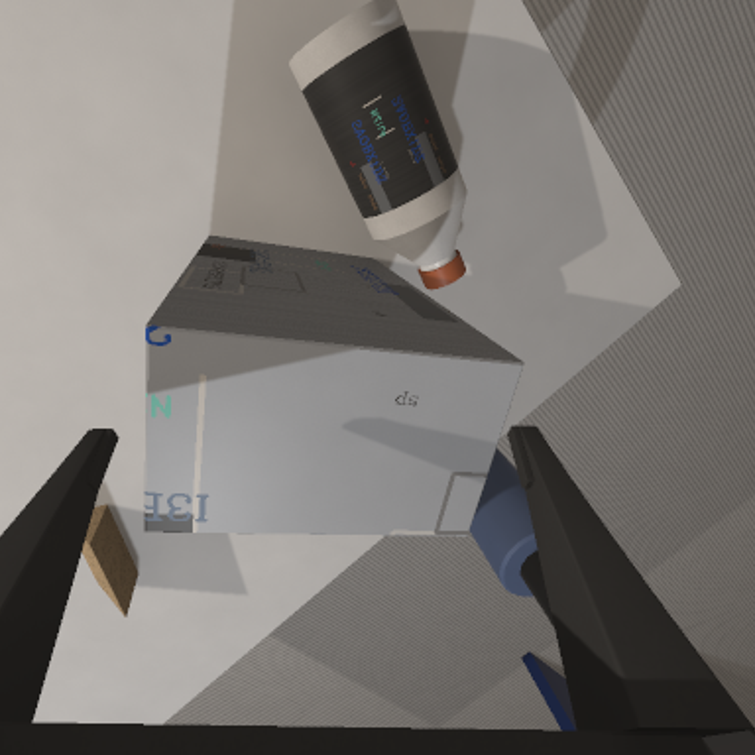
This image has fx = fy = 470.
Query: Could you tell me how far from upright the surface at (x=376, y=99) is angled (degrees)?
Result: 81 degrees
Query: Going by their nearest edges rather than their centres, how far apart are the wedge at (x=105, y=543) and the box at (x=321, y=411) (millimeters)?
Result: 171 mm
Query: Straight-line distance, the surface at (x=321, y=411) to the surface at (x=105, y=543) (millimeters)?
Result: 311 mm
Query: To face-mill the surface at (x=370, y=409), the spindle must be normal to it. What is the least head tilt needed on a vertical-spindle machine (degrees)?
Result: 0 degrees
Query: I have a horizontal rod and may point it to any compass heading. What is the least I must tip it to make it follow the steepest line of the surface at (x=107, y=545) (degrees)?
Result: 90 degrees
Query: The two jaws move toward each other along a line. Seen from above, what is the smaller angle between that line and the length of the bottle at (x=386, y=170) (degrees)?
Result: 63 degrees
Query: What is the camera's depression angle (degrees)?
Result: 63 degrees
